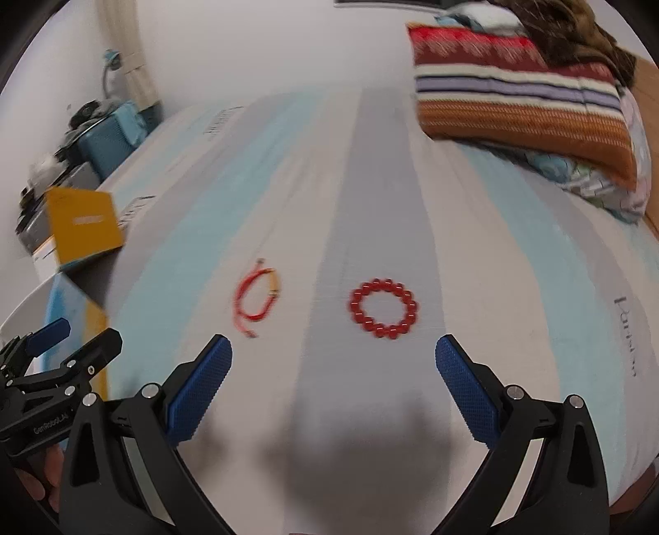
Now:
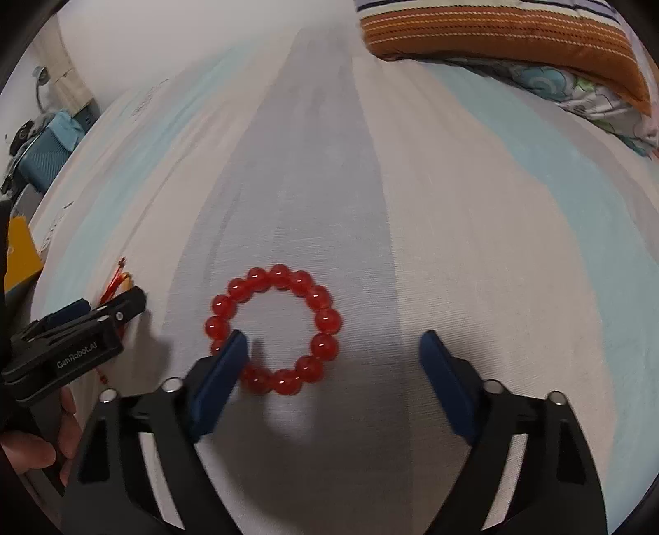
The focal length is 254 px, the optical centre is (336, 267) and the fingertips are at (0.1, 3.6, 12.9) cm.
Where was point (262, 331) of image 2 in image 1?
[378, 309]
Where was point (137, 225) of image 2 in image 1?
[266, 238]
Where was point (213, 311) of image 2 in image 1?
[353, 297]
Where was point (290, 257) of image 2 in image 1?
[390, 276]
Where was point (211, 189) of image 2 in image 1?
[329, 228]
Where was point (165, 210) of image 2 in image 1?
[292, 233]
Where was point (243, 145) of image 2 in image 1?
[343, 201]
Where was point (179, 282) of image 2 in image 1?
[322, 281]
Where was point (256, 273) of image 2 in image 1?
[375, 281]
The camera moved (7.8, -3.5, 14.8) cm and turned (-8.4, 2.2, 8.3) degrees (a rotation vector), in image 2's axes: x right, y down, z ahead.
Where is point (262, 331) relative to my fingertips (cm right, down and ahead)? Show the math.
Same point in image 1: (378, 309)
Lens distortion: small
Without the rotation = (378, 309) rotated by (8.4, -2.2, -8.3) degrees = (370, 266)
Disparity in x = 370 - 262 = 108 px
Pixels from centre = 370 - 336 = 34 px
Depth = (focal length × move right - pixels from centre × move ahead) / disparity = (254 × 7.8 - 34 × 14.8) / 108 = (1981.2 - 503.2) / 108 = 1478 / 108 = 13.7 cm
Right of the camera ≈ -4.2 cm
Down from the camera ≈ 3.6 cm
From the fingertips = (right, down, depth) - fingertips = (-4.2, 3.6, 13.7) - (0.1, 3.6, 12.9) = (-4.3, 0.0, 0.8) cm
Is that point where the fingertips would close? maybe
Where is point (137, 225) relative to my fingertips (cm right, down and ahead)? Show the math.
Same point in image 1: (266, 238)
Lens distortion: too large to triangulate
Depth by eye ≈ 19.5 cm
Right of the camera ≈ -20.1 cm
Down from the camera ≈ -4.3 cm
From the fingertips = (right, down, depth) - fingertips = (-20.1, -4.3, 19.5) - (0.1, 3.6, 12.9) = (-20.2, -7.9, 6.6) cm
Is that point where the fingertips would close? no
